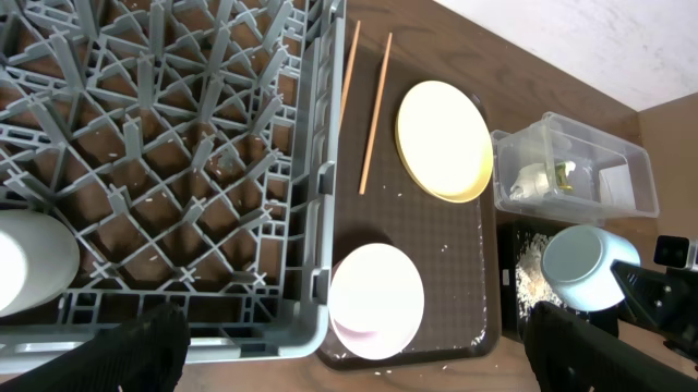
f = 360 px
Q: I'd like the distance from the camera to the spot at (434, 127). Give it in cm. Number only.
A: 52.8
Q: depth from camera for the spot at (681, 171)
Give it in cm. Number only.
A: 83.4
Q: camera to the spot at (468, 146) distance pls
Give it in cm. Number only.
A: 55.3
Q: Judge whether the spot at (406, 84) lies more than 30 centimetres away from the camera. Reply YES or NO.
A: YES.
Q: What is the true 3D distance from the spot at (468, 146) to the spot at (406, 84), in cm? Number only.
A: 13.8
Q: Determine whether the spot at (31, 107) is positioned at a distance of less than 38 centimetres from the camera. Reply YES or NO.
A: YES.
